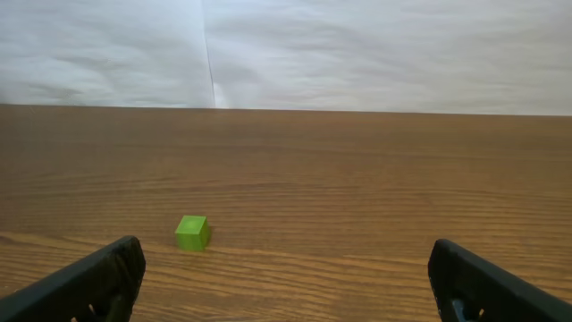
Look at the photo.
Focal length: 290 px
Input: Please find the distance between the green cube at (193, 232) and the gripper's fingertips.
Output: ~0.231 m.
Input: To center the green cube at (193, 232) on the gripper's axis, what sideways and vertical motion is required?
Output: Left: 0.099 m and down: 0.134 m.
